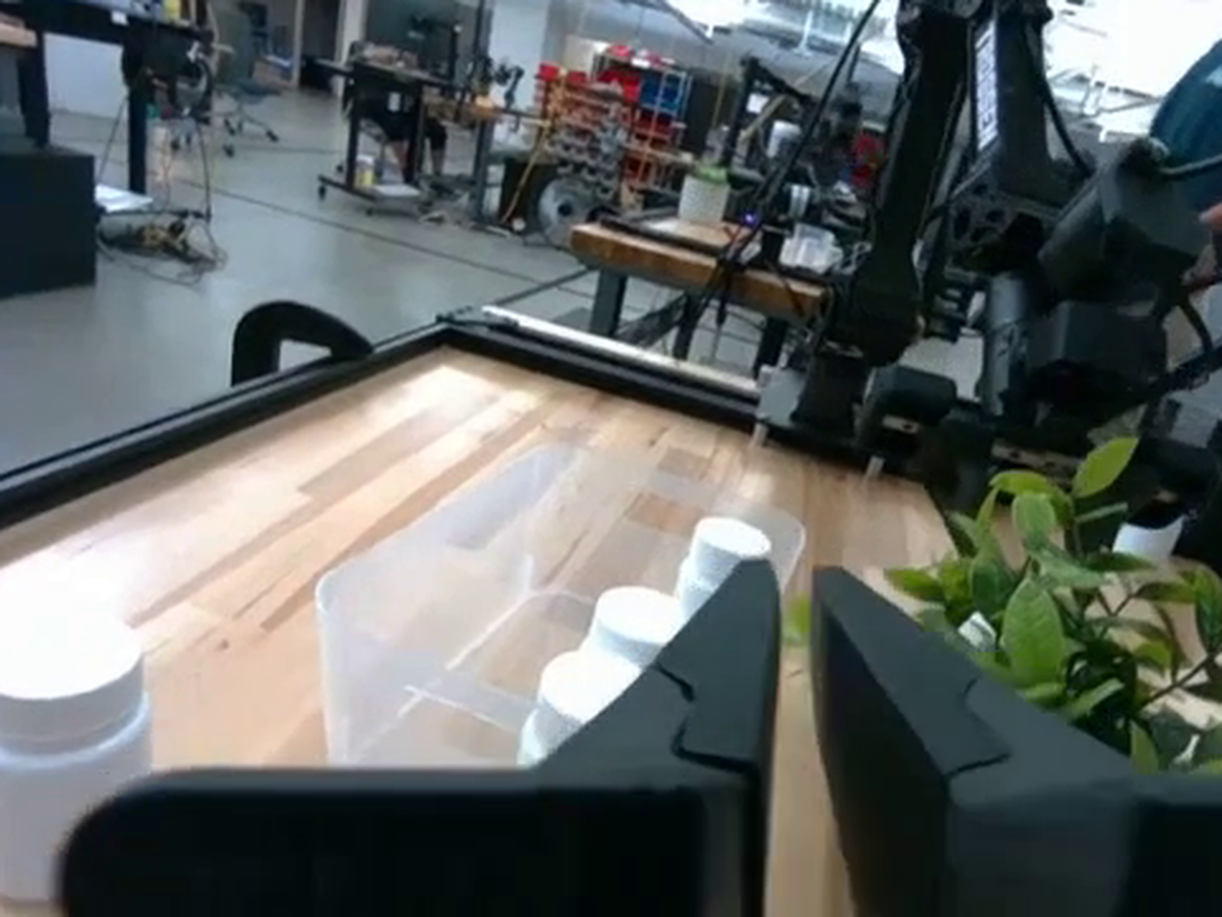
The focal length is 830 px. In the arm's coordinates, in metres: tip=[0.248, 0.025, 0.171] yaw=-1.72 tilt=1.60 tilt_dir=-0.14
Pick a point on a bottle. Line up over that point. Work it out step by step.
Bottle: pixel (62, 727)
Going straight down, the gripper lands: below the picture
Error right in the picture: about -0.161 m
Error up in the picture: about 0.084 m
Picture right, in the arm's axes = (cos(yaw), sin(yaw)) = (cos(-1.72), sin(-1.72)) = (-0.149, -0.989)
Picture up, in the arm's axes = (-sin(yaw), cos(yaw)) = (0.989, -0.149)
Move = error right * picture right + error up * picture up = -0.161 * (-0.149, -0.989) + 0.084 * (0.989, -0.149) = (0.107, 0.147) m
New position = tip + move = (0.248, 0.025) + (0.107, 0.147) = (0.355, 0.172) m
Distance to move = sqrt(0.107^2 + 0.147^2) = 0.182 m
Already lined up (within 0.02 m)? 0.182 >= 0.02, so no
